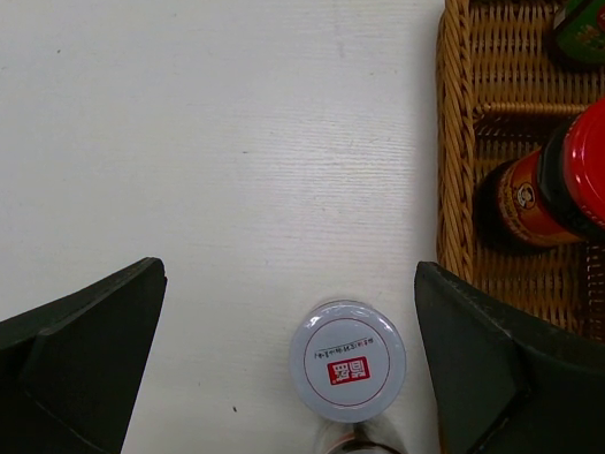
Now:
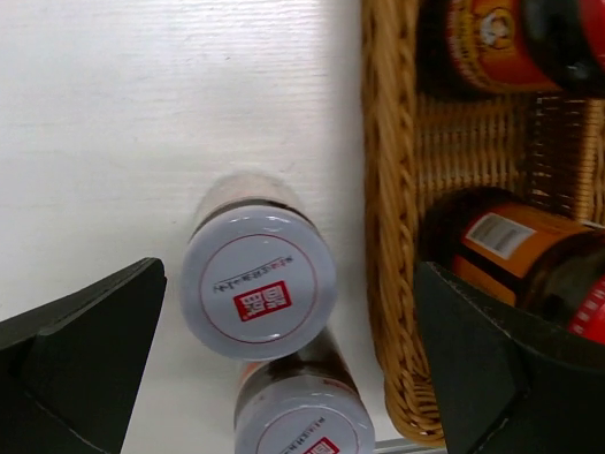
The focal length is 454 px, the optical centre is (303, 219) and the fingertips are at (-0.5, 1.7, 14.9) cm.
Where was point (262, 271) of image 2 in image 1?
[350, 347]
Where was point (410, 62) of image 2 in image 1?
[468, 219]
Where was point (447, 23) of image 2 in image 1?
[498, 194]
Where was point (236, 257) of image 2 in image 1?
[332, 333]
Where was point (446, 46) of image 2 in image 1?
[499, 210]
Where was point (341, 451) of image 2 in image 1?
out of view
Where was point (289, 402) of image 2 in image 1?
out of view
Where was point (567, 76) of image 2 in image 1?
[575, 227]
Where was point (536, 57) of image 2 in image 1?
[552, 214]
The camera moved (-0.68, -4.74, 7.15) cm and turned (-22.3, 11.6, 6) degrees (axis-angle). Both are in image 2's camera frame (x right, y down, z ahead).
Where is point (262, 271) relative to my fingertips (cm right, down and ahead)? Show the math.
Same point in image 1: (350, 347)
Lens distortion: small
Corrected for the turn = (350, 347) rotated by (22.3, -11.6, -6) degrees = (260, 166)
Parallax in y = 166 - 271 = -105 px
Pixels from centre = 166 - 219 = -53 px
Depth = (focal length * move down - pixels from centre * move ahead) / parallax = (454 * (-4.74) - (-53) * 7.15) / (-105) = (-2151.96 - (-378.95)) / (-105) = -1773.01 / (-105) = 16.9 cm
Right of the camera = (x - centre x) * depth / focal length = (262 - 303) * 16.9 / 454 = -1.5 cm
Down from the camera = (y - centre y) * depth / focal length = (271 - 219) * 16.9 / 454 = 1.9 cm
From the fingertips = (right, down, depth) - fingertips = (-1.5, 1.9, 16.9) - (-0.5, 1.7, 14.9) = (-1.0, 0.2, 2.0) cm
Between the fingers? maybe
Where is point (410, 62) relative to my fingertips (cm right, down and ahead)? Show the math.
Same point in image 1: (468, 219)
Lens distortion: small
Corrected for the turn = (468, 219) rotated by (22.3, -11.6, -6) degrees = (368, 24)
Parallax in x = 368 - 410 = -42 px
Pixels from centre = 368 - 303 = 65 px
Depth = (focal length * move right - pixels from centre * move ahead) / parallax = (454 * (-0.68) - 65 * 7.15) / (-42) = (-308.72 - 464.75) / (-42) = -773.47 / (-42) = 18.4 cm
Right of the camera = (x - centre x) * depth / focal length = (410 - 303) * 18.4 / 454 = 4.3 cm
Down from the camera = (y - centre y) * depth / focal length = (62 - 219) * 18.4 / 454 = -6.4 cm
From the fingertips = (right, down, depth) - fingertips = (4.3, -6.4, 18.4) - (-0.5, 1.7, 14.9) = (4.8, -8.1, 3.5) cm
Between the fingers? no
